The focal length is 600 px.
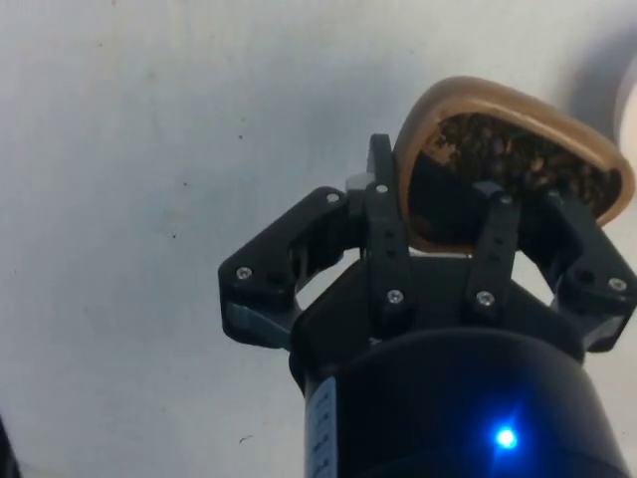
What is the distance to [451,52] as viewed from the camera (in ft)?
1.184

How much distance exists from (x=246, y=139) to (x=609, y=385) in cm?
35.6

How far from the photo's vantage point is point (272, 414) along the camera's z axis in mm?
539

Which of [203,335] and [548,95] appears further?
[203,335]

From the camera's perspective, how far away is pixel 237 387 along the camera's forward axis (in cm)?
52.3

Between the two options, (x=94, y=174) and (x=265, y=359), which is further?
(x=265, y=359)

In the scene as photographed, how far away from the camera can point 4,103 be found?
0.390 meters

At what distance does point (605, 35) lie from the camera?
35.2 centimetres

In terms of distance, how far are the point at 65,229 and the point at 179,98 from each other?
0.138m

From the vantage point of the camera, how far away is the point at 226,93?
380mm

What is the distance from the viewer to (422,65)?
0.366 meters

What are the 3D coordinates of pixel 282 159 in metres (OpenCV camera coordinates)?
(-0.026, -0.060, 0.403)

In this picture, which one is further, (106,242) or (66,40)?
(106,242)

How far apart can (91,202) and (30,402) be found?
22.7 centimetres

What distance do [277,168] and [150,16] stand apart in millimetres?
119

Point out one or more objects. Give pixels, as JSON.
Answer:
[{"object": "cup", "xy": [498, 111]}]

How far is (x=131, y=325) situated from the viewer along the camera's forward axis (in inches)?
19.24

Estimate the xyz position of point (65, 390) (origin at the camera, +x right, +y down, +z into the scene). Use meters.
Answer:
(-0.223, 0.123, 0.533)
